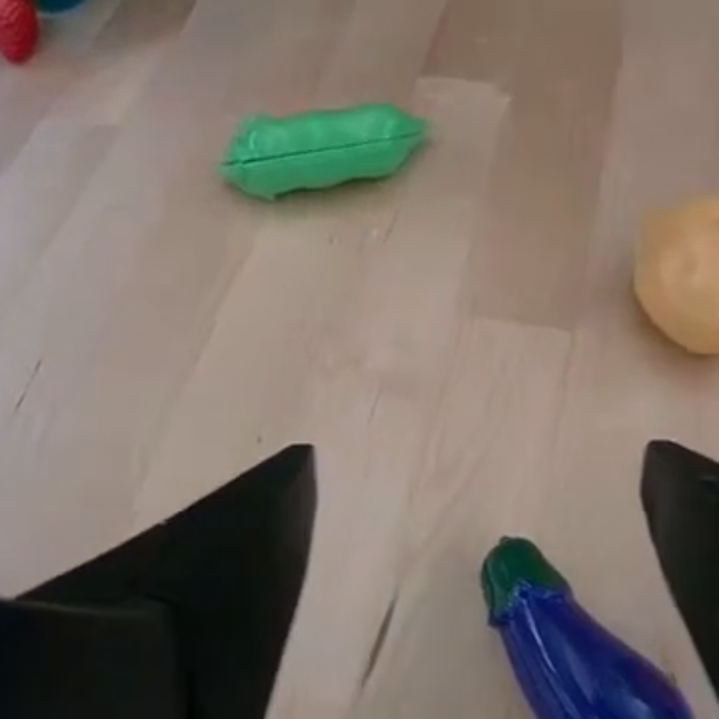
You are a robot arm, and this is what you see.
the move, not forward, that aims the claw at the purple eggplant?
A: 4 centimeters left; 7 centimeters up
B: 4 centimeters left; 7 centimeters down
C: 4 centimeters right; 7 centimeters up
D: 4 centimeters right; 7 centimeters down
=> D: 4 centimeters right; 7 centimeters down
quick one: wrist camera frame, up or down for the fingers to point at the strawberry at (10, 32)
A: down
B: up
=> B: up
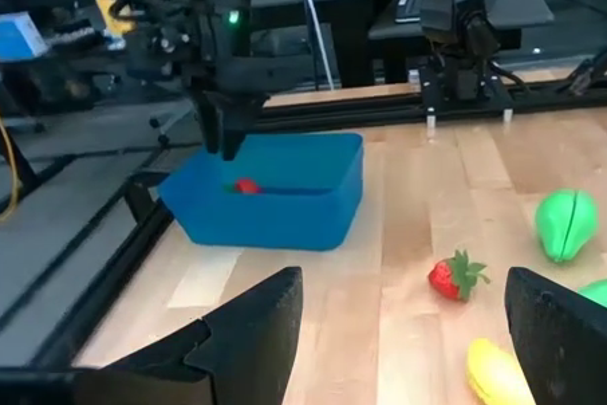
the move, not forward, that aims the claw at the banana?
A: 7 centimeters right; 13 centimeters down
B: 7 centimeters right; 13 centimeters up
C: 7 centimeters left; 13 centimeters down
D: 7 centimeters left; 13 centimeters up
=> A: 7 centimeters right; 13 centimeters down
